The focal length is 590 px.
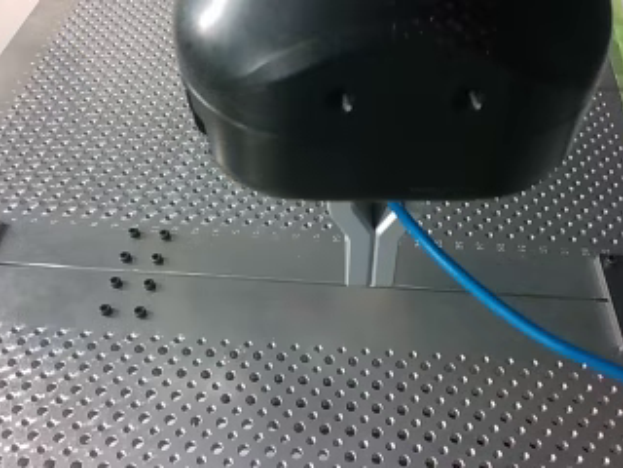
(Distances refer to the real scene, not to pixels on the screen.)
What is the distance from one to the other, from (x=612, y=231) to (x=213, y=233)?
395 mm

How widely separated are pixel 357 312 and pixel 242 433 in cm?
14.4

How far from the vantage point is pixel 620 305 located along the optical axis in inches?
20.43

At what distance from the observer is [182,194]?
0.619m

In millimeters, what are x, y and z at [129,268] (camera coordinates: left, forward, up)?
(169, 554, -32)

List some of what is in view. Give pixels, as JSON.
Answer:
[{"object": "blue cable", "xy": [493, 305]}]

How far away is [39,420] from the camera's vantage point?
457mm

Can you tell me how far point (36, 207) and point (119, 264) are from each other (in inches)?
4.79

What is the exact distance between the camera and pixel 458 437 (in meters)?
0.450

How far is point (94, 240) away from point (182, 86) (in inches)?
9.96

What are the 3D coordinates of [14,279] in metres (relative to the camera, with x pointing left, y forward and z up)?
(0.270, 0.545, -0.042)

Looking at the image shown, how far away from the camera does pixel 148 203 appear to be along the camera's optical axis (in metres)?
0.609

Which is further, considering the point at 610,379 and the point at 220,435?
the point at 610,379

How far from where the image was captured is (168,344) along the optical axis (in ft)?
1.641

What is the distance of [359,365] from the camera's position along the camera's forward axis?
48.6cm

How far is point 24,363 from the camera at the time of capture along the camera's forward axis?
1.604 ft

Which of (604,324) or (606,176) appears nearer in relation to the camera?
(604,324)

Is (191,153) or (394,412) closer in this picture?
(394,412)
